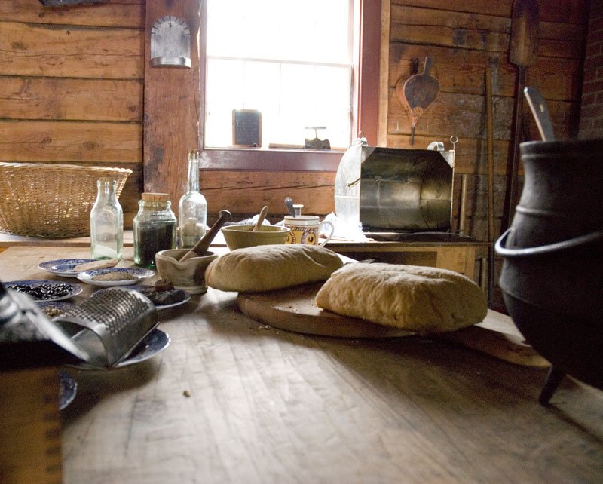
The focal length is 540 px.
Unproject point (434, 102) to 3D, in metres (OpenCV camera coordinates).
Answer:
(0.93, -0.98, 3.81)

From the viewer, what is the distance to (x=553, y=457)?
0.56 metres

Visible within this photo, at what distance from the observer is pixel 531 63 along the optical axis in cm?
390

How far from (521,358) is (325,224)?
119 cm

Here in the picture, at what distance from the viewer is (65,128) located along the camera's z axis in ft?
11.1

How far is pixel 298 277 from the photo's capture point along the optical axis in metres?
1.25

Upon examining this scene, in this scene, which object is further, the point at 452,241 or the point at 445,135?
the point at 445,135

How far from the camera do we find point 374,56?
12.2 feet

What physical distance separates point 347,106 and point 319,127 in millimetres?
377

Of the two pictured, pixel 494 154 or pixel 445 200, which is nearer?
pixel 445 200

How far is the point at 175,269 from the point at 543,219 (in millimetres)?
895

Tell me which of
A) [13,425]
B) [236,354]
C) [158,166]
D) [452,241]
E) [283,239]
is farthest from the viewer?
[158,166]

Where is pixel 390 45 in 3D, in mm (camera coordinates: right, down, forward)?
(607, -1345, 3725)

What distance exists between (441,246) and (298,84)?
5.42 ft

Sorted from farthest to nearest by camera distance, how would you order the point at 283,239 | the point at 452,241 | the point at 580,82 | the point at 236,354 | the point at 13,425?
the point at 580,82 → the point at 452,241 → the point at 283,239 → the point at 236,354 → the point at 13,425

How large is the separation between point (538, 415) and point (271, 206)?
3.14m

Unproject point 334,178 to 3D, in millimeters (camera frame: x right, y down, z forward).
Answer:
(227, -442, 3771)

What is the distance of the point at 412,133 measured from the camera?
371cm

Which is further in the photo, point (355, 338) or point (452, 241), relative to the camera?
point (452, 241)

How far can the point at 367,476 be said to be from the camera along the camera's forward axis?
1.72 feet

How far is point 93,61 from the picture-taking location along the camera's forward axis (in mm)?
3354

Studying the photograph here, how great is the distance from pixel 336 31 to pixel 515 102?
4.56 feet

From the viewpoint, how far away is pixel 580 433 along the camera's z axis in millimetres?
620
